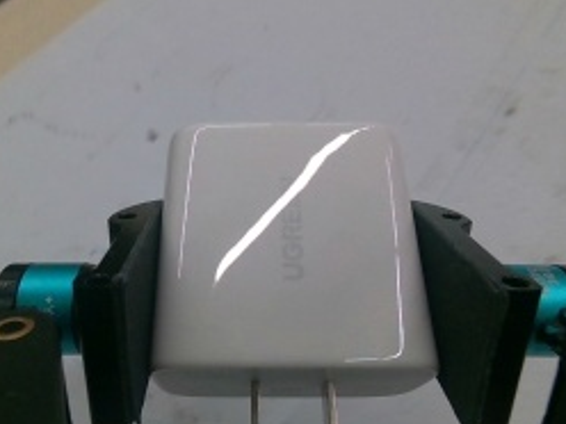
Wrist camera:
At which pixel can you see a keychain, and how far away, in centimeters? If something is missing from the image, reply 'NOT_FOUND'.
NOT_FOUND
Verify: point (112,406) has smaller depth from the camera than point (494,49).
Yes.
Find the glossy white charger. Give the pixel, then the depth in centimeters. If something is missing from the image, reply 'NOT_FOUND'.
(293,265), 9.3 centimeters
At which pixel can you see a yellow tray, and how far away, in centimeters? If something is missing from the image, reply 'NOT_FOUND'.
NOT_FOUND
